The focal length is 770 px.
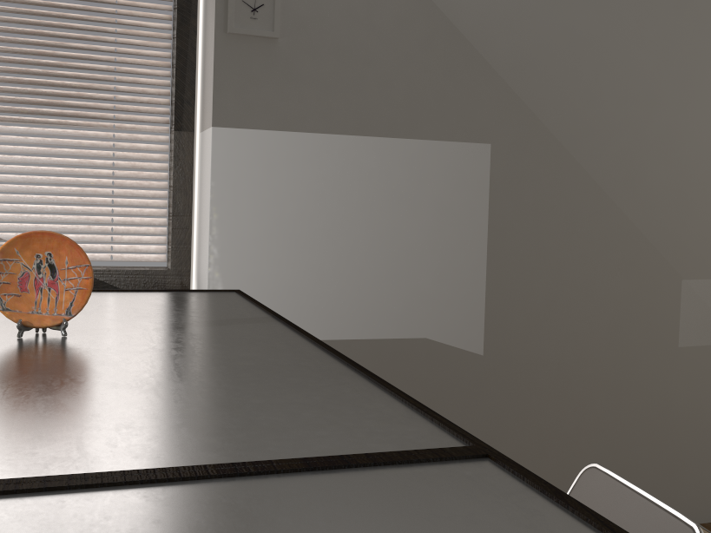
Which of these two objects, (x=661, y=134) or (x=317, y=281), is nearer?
(x=317, y=281)

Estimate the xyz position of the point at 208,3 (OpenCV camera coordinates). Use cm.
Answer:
(-53, -96, 277)

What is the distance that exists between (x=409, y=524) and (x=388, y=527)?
2 centimetres

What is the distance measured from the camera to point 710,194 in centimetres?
341

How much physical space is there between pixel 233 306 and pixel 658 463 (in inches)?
94.1

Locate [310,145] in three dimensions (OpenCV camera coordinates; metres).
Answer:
(-0.16, -0.44, 2.79)

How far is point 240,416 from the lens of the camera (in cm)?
94

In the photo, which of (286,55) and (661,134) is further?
(661,134)

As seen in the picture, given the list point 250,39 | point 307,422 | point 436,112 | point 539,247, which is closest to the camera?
point 307,422

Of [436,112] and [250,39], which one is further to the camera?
[436,112]

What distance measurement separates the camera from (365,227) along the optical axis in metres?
2.89

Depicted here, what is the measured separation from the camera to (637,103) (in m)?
3.24

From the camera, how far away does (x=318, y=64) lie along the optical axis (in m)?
2.77

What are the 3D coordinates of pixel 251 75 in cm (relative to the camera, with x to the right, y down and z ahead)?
(-37, -67, 269)

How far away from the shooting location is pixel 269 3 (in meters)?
2.67

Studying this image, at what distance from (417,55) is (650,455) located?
2.02 m

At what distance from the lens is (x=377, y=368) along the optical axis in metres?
2.95

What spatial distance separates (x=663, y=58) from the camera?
10.7ft

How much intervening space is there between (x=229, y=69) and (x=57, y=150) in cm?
71

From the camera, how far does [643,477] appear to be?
3.42 m

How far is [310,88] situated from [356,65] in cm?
20

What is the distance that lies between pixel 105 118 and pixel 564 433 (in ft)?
7.35

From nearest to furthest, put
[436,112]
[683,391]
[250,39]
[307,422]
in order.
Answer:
[307,422] < [250,39] < [436,112] < [683,391]
